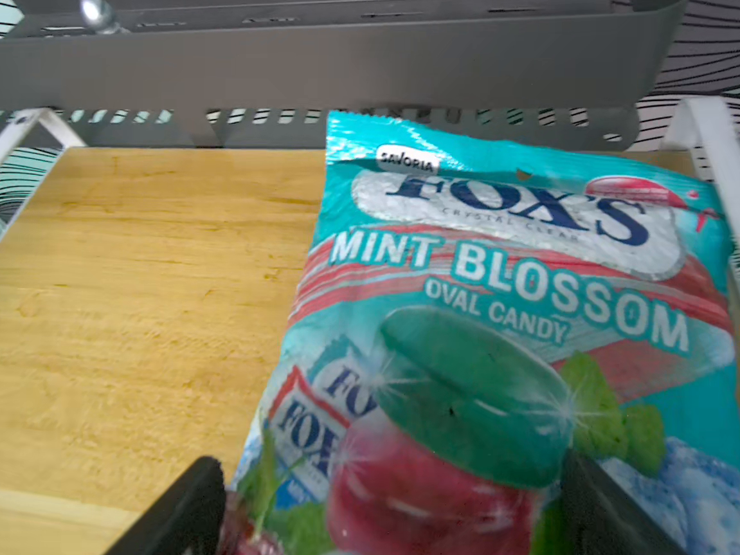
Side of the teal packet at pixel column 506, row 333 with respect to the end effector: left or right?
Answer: right
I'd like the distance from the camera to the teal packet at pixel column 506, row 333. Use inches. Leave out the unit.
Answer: 4
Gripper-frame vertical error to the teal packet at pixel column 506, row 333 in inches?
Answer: up 1
